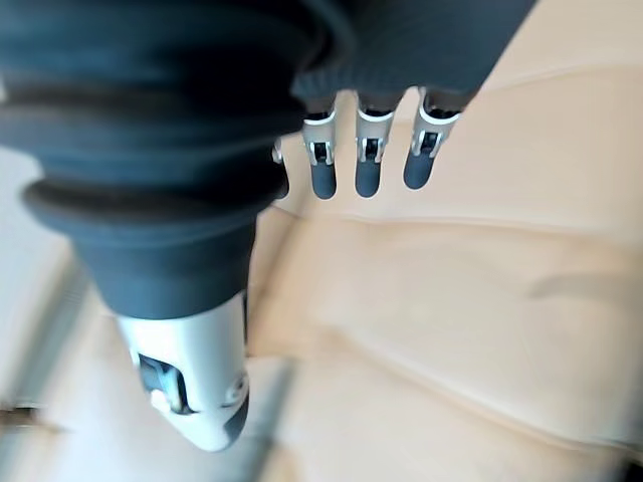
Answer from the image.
Tell me the distance from the viewpoint to pixel (190, 284).
[a] 2 cm
[b] 3 cm
[c] 7 cm
[d] 1 cm
Answer:
c
Could you figure out which of pixel (488, 274) and pixel (106, 296) is farther away?
[a] pixel (106, 296)
[b] pixel (488, 274)
Answer:
b
Now find how far pixel (416, 175) is from pixel (190, 284).
[a] 7 cm
[b] 3 cm
[c] 1 cm
[d] 15 cm
Answer:
d
Compute the depth of pixel (495, 412) in camera coordinates.
[a] 61 cm
[b] 31 cm
Answer:
b
Depth reading at pixel (416, 175)?
[a] 8 cm
[b] 12 cm
[c] 26 cm
[d] 18 cm
Answer:
d
